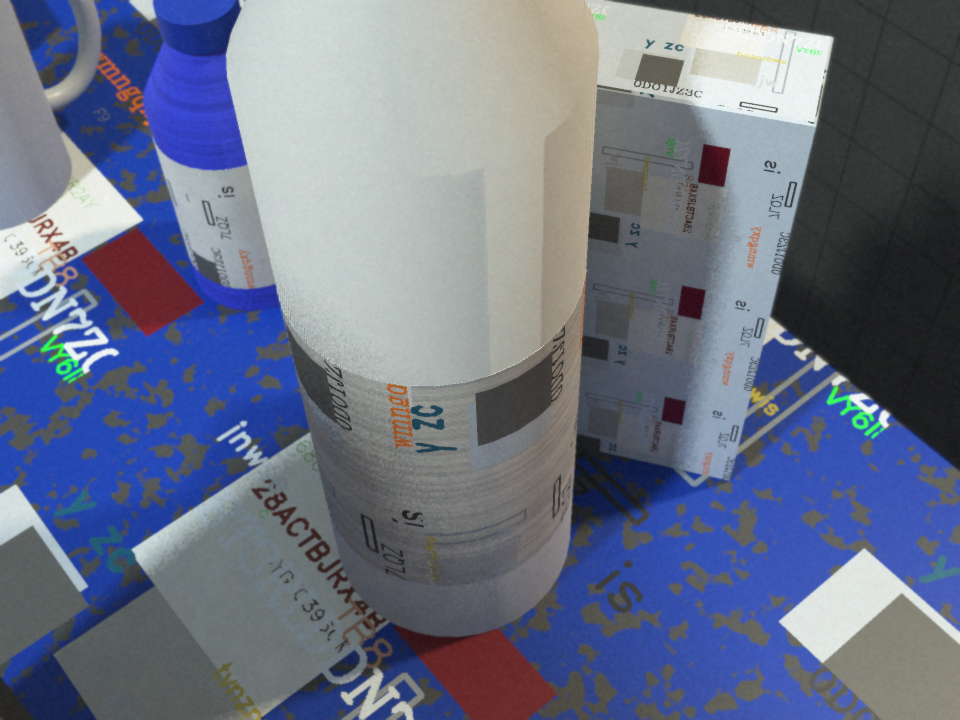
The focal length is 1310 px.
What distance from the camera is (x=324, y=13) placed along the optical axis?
0.273 m

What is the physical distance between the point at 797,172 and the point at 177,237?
31.3 cm

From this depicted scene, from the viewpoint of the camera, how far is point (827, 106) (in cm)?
81.4

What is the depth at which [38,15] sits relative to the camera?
2.245 feet

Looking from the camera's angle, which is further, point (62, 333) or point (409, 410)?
point (62, 333)

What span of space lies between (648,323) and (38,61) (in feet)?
1.251

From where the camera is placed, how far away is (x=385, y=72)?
274mm

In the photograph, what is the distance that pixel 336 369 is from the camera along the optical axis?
35.3 cm

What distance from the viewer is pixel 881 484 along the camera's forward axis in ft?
1.652

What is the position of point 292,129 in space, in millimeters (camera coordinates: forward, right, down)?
(287, -41, -50)

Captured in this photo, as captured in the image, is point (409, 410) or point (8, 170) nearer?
point (409, 410)

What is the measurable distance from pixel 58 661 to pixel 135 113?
0.932 ft

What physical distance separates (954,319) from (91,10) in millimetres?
546

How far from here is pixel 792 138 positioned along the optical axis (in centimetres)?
36.3

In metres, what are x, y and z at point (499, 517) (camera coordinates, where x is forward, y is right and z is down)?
(0.409, 0.006, 0.049)

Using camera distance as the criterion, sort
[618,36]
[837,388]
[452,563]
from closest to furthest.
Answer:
[618,36] → [452,563] → [837,388]

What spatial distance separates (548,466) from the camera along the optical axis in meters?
0.407

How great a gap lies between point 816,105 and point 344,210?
144 millimetres

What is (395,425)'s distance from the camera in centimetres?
36.3

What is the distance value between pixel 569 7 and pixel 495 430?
4.91 inches

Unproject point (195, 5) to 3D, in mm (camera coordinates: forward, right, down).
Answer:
(463, -100, -125)

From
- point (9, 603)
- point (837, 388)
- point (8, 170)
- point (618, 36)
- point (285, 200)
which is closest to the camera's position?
point (285, 200)

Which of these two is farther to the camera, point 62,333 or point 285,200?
point 62,333
